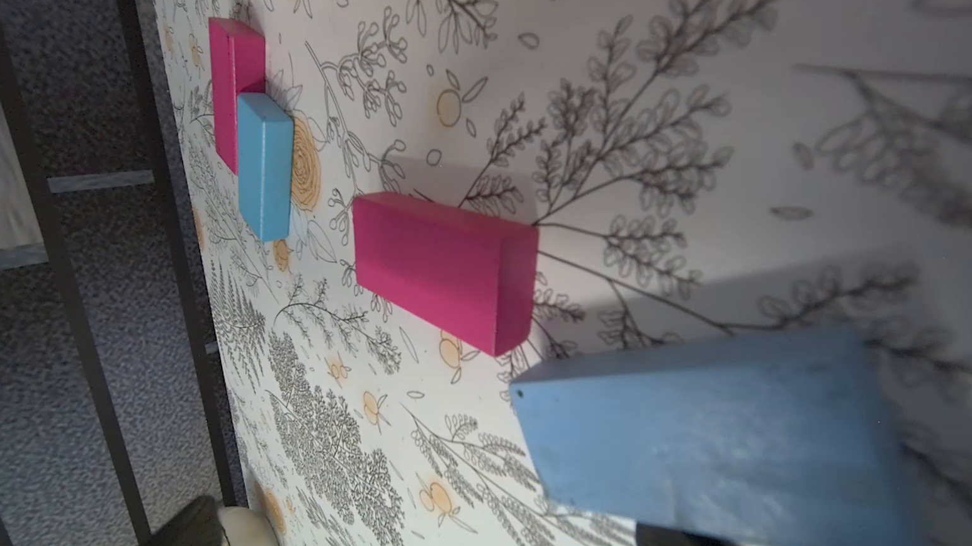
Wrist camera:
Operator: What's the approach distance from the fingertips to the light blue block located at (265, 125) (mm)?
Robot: Roughly 124 mm
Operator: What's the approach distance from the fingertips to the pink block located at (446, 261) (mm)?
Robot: Roughly 38 mm
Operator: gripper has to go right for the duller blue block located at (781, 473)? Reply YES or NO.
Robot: YES
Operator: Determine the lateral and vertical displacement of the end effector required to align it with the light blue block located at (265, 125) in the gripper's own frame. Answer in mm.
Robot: 69 mm to the left and 61 mm up
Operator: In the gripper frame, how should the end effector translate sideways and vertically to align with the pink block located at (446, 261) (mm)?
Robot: 5 mm to the right and 42 mm up
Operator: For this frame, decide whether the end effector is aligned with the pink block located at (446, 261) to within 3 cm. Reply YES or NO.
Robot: NO
